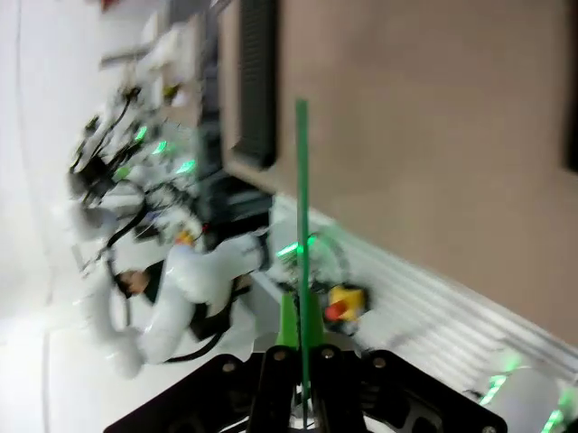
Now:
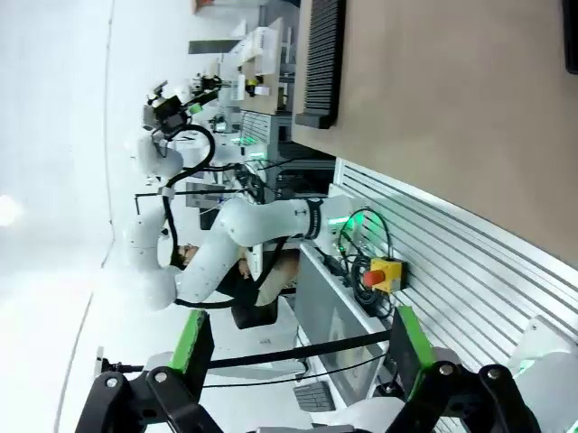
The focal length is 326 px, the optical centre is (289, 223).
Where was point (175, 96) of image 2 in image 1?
[98, 158]
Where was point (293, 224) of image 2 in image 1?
[243, 264]
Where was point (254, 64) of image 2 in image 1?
[170, 70]
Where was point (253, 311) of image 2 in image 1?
[205, 321]
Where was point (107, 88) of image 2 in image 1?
[20, 114]
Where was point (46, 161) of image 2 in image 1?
out of view
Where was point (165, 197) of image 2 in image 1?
[108, 261]
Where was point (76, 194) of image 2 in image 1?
[7, 230]
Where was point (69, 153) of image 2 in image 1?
out of view
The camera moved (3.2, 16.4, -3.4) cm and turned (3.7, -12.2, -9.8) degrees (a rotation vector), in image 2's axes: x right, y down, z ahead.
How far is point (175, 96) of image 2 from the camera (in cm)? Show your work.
Same point in image 1: (98, 158)
Lens distortion: too large to triangulate
Depth ~ 80.5 cm
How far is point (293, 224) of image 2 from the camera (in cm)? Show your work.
Same point in image 1: (243, 264)
Lens distortion: small
Without the rotation = (243, 264) rotated by (-3.7, 12.2, 9.8) degrees = (304, 283)
Disparity in y = 283 - 224 = 59 px
Pixels from centre = 283 - 223 = 60 px
Depth = (focal length * move down - pixels from centre * move ahead) / disparity = (326 * 16.4 - 60 * (-3.4)) / 59 = (5346.4 - (-204)) / 59 = 5550.4 / 59 = 94.1 cm
